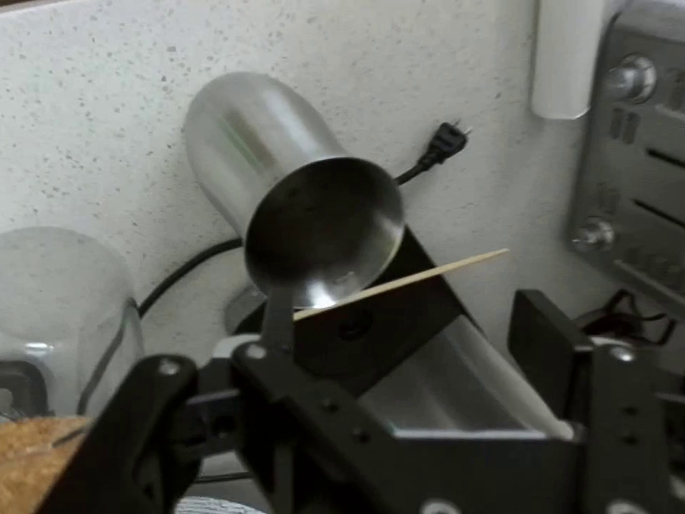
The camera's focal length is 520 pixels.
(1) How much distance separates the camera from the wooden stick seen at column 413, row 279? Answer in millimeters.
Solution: 450 mm
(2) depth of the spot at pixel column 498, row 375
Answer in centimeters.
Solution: 47.5 cm
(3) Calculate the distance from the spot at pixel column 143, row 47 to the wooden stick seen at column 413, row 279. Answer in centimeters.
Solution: 27.1 cm
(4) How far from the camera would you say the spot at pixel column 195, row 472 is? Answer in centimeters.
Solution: 11.1 cm
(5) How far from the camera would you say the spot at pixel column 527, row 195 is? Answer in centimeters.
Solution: 52.2 cm
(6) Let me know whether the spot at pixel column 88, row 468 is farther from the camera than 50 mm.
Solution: yes
